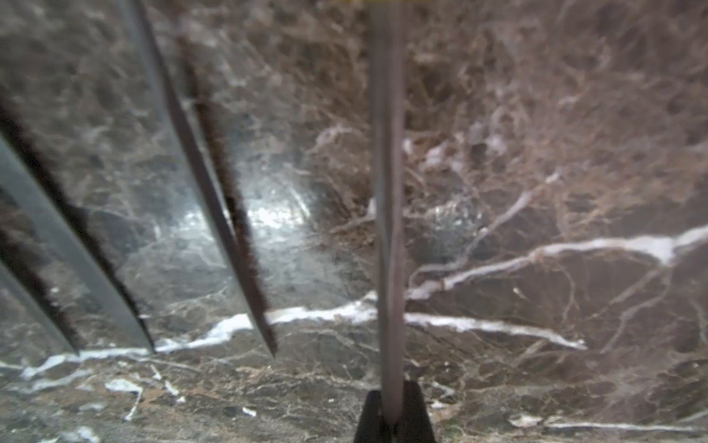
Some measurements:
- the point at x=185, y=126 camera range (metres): 0.077
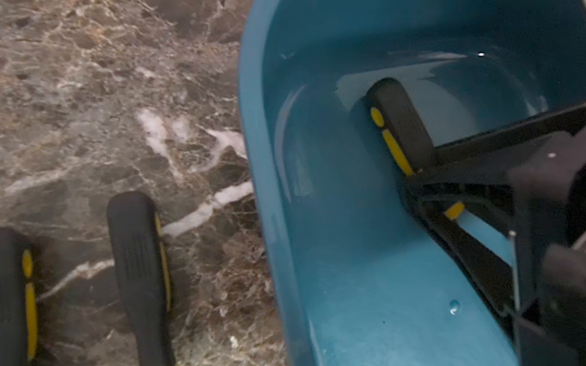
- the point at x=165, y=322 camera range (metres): 0.145
